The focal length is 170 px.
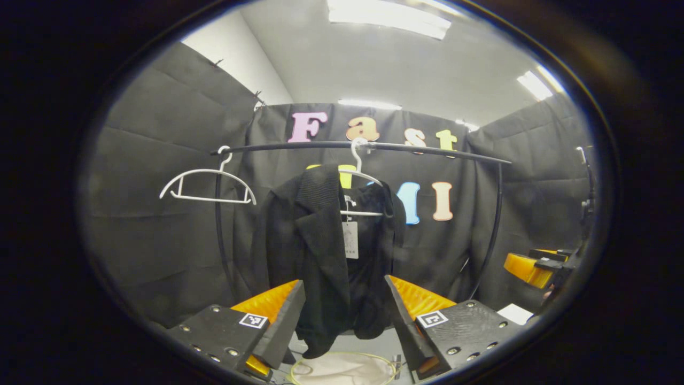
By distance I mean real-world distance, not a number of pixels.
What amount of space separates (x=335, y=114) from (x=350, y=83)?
1451 mm

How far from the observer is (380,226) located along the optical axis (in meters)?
0.416

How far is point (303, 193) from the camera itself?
275 millimetres

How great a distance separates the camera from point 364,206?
0.422 m

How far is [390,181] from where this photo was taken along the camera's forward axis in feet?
3.184

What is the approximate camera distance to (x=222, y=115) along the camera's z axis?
788 millimetres

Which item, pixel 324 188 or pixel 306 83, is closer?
pixel 324 188

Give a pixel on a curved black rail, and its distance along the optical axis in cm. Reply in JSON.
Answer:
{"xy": [428, 151], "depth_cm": 35.7}

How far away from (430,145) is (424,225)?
1.789 ft

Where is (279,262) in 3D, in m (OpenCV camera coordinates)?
(-0.113, 0.139, 0.280)

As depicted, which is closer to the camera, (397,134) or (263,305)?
(263,305)

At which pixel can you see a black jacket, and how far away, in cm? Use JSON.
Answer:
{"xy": [320, 251], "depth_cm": 28.3}

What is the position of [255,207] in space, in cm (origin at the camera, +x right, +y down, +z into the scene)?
(-54.9, 8.0, 99.0)

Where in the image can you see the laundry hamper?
(342, 369)

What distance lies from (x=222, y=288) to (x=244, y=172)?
2.965 ft

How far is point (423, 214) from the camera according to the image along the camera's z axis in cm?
88.7

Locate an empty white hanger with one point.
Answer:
(208,184)

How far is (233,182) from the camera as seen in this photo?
0.977 metres

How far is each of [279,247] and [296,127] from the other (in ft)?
3.552

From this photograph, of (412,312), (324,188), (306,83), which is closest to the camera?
(412,312)

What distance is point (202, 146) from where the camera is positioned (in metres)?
0.680
